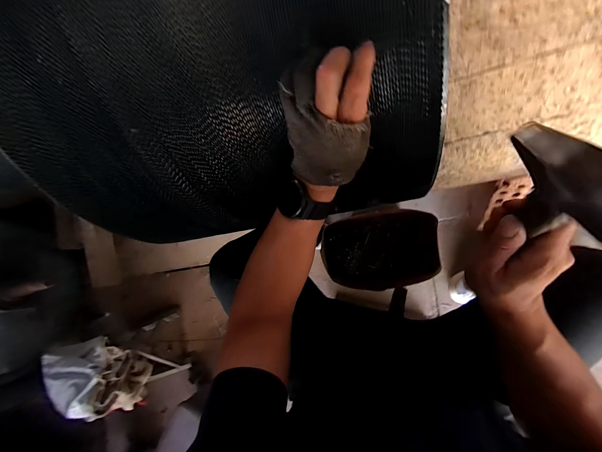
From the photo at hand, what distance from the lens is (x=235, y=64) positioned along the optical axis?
0.277m

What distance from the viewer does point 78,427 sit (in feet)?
3.373

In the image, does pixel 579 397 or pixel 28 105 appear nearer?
pixel 579 397

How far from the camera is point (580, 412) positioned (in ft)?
0.880

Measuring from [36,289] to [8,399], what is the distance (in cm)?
38.8

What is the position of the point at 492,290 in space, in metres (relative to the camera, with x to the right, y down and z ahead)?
(0.199, 0.067, 0.270)

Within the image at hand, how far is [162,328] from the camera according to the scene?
1108 millimetres

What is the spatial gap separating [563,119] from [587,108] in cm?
2.0

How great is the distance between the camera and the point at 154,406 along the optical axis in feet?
3.576

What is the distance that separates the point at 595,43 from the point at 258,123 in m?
0.331

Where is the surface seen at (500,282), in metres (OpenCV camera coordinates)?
(0.197, 0.056, 0.257)

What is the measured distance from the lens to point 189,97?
0.989ft

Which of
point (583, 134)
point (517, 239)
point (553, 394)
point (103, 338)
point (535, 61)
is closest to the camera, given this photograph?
point (517, 239)

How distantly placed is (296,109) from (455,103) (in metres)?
0.182

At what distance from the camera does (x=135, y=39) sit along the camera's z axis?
0.920 ft

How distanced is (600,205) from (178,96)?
36.9 centimetres

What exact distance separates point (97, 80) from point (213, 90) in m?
0.142

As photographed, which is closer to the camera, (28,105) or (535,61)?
(535,61)

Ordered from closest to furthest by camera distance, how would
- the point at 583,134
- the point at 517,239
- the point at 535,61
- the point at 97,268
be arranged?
the point at 517,239
the point at 535,61
the point at 583,134
the point at 97,268

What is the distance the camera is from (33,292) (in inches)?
37.88

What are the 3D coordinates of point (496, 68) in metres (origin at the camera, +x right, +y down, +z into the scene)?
(0.193, -0.156, 0.257)

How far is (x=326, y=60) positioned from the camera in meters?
0.207

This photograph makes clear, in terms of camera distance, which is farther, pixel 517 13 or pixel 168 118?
pixel 168 118
